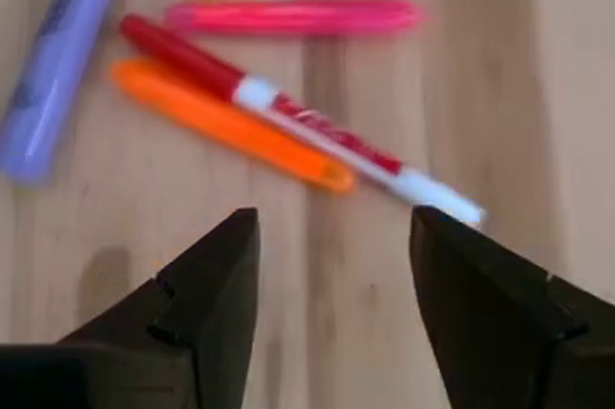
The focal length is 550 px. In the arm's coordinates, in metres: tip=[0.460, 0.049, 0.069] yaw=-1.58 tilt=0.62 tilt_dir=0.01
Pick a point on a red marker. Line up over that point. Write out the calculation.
Red marker: at (236, 85)
Going straight down, the gripper lands at: (322, 249)
Gap right in the picture: about -0.028 m
Gap up in the picture: about 0.053 m
Picture right, in the arm's axes = (cos(yaw), sin(yaw)) = (cos(-1.58), sin(-1.58)) = (-0.009, -1.000)
Picture up, in the arm's axes = (-sin(yaw), cos(yaw)) = (1.000, -0.009)
Move = gap right * picture right + gap up * picture up = -0.028 * (-0.009, -1.000) + 0.053 * (1.000, -0.009) = (0.053, 0.028) m
Goal = tip + move = (0.460, 0.049) + (0.053, 0.028) = (0.513, 0.077) m
Distance to move = sqrt(0.053^2 + 0.028^2) = 0.060 m
Already lined up (within 0.02 m)? 0.060 >= 0.02, so no
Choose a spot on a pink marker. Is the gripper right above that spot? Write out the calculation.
Pink marker: at (373, 15)
Going straight down, the gripper lands at: (322, 249)
Gap right in the picture: about 0.019 m
Gap up in the picture: about 0.080 m
Picture right, in the arm's axes = (cos(yaw), sin(yaw)) = (cos(-1.58), sin(-1.58)) = (-0.009, -1.000)
Picture up, in the arm's axes = (-sin(yaw), cos(yaw)) = (1.000, -0.009)
Move = gap right * picture right + gap up * picture up = 0.019 * (-0.009, -1.000) + 0.080 * (1.000, -0.009) = (0.080, -0.020) m
Goal = tip + move = (0.460, 0.049) + (0.080, -0.020) = (0.540, 0.029) m
Distance to move = sqrt(0.080^2 + (-0.020)^2) = 0.082 m
Lined up (within 0.02 m)? 0.082 >= 0.02, so no
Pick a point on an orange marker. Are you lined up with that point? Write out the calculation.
Orange marker: at (154, 85)
Going straight down, the gripper lands at: (322, 249)
Gap right in the picture: about -0.055 m
Gap up in the picture: about 0.052 m
Picture right, in the arm's axes = (cos(yaw), sin(yaw)) = (cos(-1.58), sin(-1.58)) = (-0.009, -1.000)
Picture up, in the arm's axes = (-sin(yaw), cos(yaw)) = (1.000, -0.009)
Move = gap right * picture right + gap up * picture up = -0.055 * (-0.009, -1.000) + 0.052 * (1.000, -0.009) = (0.052, 0.055) m
Goal = tip + move = (0.460, 0.049) + (0.052, 0.055) = (0.512, 0.104) m
Distance to move = sqrt(0.052^2 + 0.055^2) = 0.076 m
Lined up (within 0.02 m)? 0.076 >= 0.02, so no
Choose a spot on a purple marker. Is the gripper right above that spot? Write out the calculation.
Purple marker: at (35, 117)
Going straight down, the gripper lands at: (322, 249)
Gap right in the picture: about -0.090 m
Gap up in the picture: about 0.039 m
Picture right, in the arm's axes = (cos(yaw), sin(yaw)) = (cos(-1.58), sin(-1.58)) = (-0.009, -1.000)
Picture up, in the arm's axes = (-sin(yaw), cos(yaw)) = (1.000, -0.009)
Move = gap right * picture right + gap up * picture up = -0.090 * (-0.009, -1.000) + 0.039 * (1.000, -0.009) = (0.040, 0.090) m
Goal = tip + move = (0.460, 0.049) + (0.040, 0.090) = (0.500, 0.139) m
Distance to move = sqrt(0.040^2 + 0.090^2) = 0.098 m
Lined up (within 0.02 m)? 0.098 >= 0.02, so no
